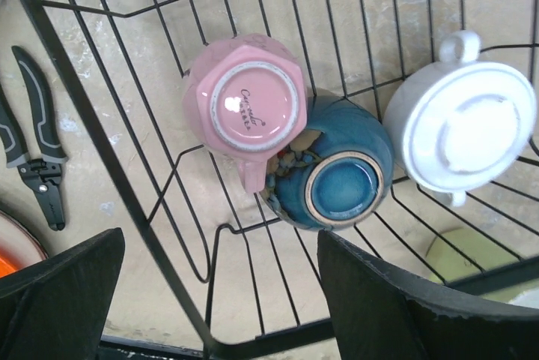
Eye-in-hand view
After a 20 cm push forward along its pointing axis, is the end effector still shy of the cup @ x=459, y=118? Reply YES or NO.

NO

What lateral offset do the fingertips have to make up to be aligned with the cup @ x=459, y=118? Round it. Tell me briefly.

18 cm to the right or so.

What forward advance puts the fingertips level with the pink ceramic mug? Round it. Tell me briefly.

6 cm more.

With respect to the gripper, is the pink ceramic mug located on the left or on the right? Tell me briefly.

Right, I think.

